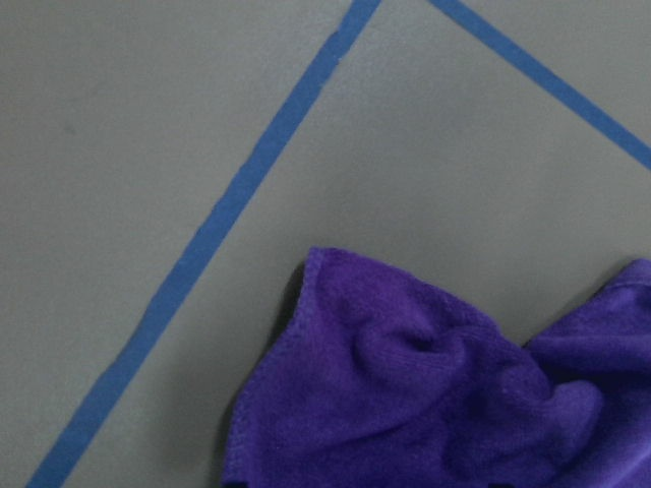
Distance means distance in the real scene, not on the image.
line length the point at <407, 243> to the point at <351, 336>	2.0 in
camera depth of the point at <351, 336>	6.7 in
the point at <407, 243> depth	7.8 in
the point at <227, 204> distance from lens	7.1 in
